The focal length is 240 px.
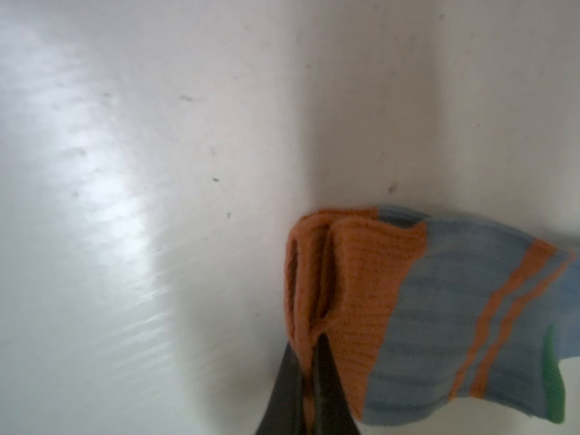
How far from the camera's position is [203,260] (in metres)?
0.081

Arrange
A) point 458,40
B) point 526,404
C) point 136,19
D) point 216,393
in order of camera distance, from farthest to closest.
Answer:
point 526,404 → point 216,393 → point 458,40 → point 136,19

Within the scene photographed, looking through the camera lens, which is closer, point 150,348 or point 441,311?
point 150,348

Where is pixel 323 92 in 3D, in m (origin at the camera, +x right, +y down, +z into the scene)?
(0.011, -0.036, 0.073)

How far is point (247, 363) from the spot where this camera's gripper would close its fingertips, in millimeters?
22

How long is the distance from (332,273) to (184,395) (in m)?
0.071

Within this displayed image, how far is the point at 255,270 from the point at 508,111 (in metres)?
0.117

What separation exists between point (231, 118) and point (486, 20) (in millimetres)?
93

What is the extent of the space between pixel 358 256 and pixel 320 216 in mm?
19

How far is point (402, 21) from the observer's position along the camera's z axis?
0.072m

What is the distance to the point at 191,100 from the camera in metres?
0.066

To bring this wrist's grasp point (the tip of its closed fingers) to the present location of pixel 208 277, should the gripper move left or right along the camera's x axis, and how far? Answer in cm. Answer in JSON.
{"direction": "left", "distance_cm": 3.2}

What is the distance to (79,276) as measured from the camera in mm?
73

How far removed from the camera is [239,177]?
75 millimetres

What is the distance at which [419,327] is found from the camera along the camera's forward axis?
11.0 cm

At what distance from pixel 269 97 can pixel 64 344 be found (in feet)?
0.300

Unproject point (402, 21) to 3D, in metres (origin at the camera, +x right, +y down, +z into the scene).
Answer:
(0.035, -0.057, 0.073)

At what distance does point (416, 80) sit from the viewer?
7.9 cm

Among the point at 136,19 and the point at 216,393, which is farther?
the point at 216,393

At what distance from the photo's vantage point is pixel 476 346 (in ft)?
0.414

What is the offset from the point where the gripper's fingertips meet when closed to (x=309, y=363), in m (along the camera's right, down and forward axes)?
(0.001, -0.004, -0.015)

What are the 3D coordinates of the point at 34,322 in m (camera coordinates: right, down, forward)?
(-0.071, 0.028, 0.074)

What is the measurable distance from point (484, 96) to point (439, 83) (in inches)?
0.90

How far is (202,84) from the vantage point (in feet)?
0.214

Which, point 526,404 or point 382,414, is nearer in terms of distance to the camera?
point 382,414

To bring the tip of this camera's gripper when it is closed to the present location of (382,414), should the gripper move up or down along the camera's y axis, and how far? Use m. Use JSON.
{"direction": "down", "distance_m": 0.038}

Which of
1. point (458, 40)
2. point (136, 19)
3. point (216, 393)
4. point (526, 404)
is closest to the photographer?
point (136, 19)
